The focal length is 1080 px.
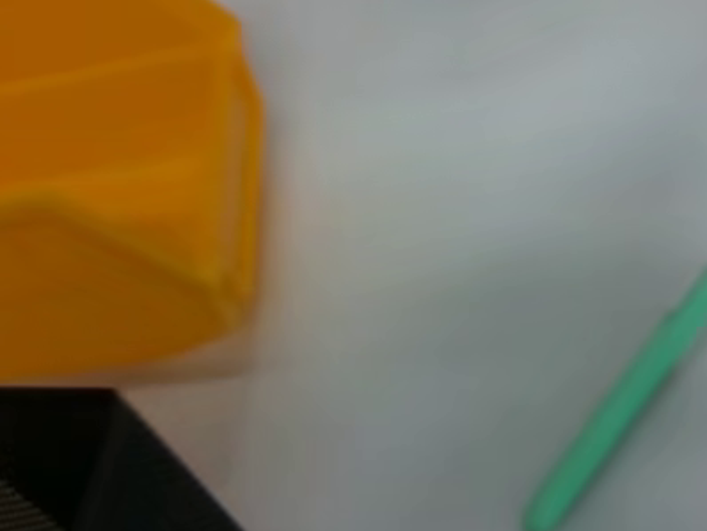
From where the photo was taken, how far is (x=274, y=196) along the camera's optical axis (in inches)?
18.75

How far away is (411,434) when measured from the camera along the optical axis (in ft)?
1.276

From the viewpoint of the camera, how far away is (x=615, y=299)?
0.400 meters

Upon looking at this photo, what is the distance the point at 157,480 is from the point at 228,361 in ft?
0.407

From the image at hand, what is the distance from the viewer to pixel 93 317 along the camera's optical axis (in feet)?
1.311

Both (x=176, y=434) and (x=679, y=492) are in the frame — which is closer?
(x=679, y=492)

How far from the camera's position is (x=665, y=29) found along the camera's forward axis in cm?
47.2

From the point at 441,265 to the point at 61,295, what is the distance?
5.77 inches

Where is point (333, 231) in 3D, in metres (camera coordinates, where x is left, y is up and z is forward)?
(0.009, 0.014, 0.455)

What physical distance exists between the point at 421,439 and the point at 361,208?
0.115m

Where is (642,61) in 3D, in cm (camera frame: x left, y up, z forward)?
(-12.2, 8.6, 46.5)

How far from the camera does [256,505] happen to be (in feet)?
1.273

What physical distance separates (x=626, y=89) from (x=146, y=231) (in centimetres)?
21.5

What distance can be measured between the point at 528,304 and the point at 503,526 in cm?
8.9

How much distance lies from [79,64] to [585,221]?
0.218 m

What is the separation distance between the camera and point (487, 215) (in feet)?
1.439

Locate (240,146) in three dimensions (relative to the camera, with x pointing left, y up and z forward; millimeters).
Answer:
(45, 48, 433)

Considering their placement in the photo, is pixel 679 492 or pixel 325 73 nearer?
pixel 679 492

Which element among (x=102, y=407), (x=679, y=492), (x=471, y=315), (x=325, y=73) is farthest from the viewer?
(x=325, y=73)

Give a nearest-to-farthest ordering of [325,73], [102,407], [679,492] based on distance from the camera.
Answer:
[102,407] < [679,492] < [325,73]

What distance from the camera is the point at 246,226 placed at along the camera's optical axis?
0.415 meters

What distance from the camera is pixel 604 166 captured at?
0.438 meters

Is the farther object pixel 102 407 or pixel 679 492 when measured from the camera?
pixel 679 492
